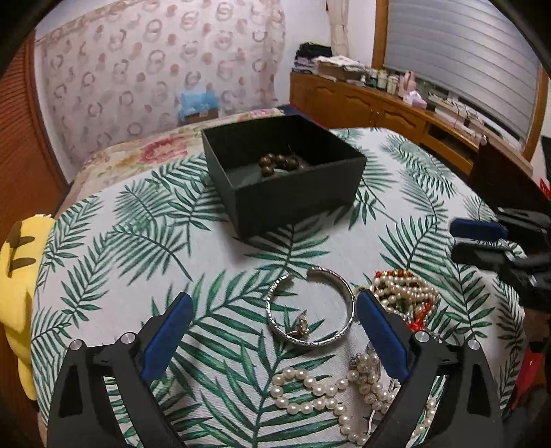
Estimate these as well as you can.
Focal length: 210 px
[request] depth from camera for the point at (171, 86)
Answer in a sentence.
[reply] The point at (171, 86) appears at a camera distance of 1369 mm.
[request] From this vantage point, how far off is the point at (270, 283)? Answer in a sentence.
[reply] Seen from the camera, the point at (270, 283) lies at a depth of 154 mm.
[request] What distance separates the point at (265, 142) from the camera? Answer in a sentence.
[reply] Seen from the camera, the point at (265, 142) lies at a depth of 247 mm.
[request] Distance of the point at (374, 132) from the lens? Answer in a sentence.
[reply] From the lens, the point at (374, 132) is about 361 mm away.
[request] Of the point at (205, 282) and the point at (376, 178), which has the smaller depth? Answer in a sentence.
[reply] The point at (205, 282) and the point at (376, 178) differ in depth, and the closer of them is the point at (205, 282).
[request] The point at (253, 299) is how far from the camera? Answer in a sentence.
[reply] The z-distance from the camera to the point at (253, 299) is 144 mm.
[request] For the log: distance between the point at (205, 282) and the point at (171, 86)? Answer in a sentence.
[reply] The Euclidean distance from the point at (205, 282) to the point at (171, 86) measures 2007 mm.
